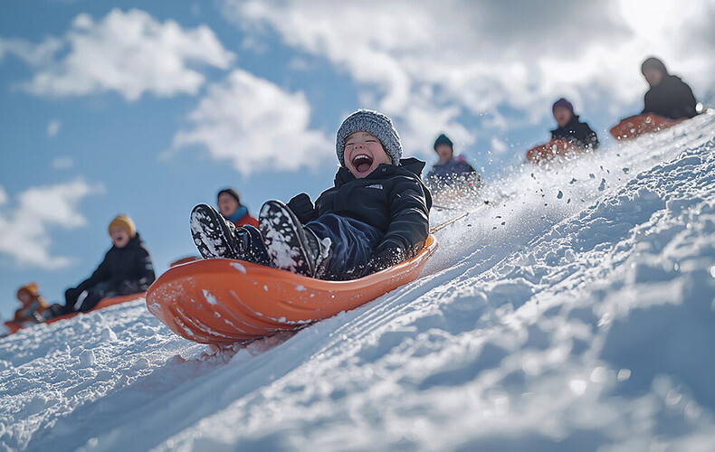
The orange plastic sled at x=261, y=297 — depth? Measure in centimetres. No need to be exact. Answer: 142 centimetres, roughly.
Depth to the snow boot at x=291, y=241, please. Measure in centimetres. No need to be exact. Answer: I'd say 144 centimetres.
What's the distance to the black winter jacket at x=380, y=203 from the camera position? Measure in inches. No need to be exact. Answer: Its depth is about 78 inches.
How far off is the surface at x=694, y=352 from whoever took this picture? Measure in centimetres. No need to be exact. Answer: Somewhere near 94 centimetres.
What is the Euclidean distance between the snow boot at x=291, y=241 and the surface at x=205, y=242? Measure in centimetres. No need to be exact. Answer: Estimated: 26 centimetres.
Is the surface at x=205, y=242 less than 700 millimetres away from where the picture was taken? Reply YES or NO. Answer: NO
